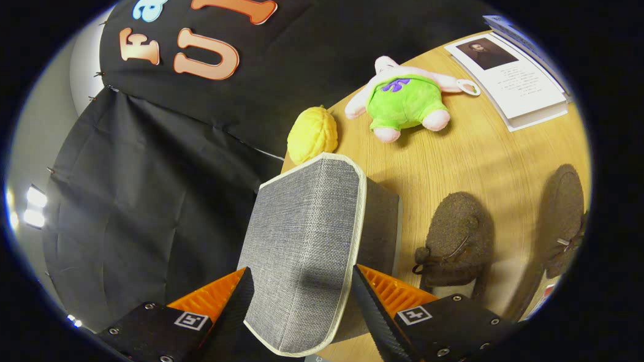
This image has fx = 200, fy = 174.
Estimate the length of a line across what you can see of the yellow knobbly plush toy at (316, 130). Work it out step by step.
True size ≈ 13.8 cm
Opposite edges: (287, 142), (336, 123)
Size in pixels = √((336 − 287)² + (142 − 123)²) = 53 px
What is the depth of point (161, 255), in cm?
73.6
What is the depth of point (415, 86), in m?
0.242
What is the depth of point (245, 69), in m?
0.614
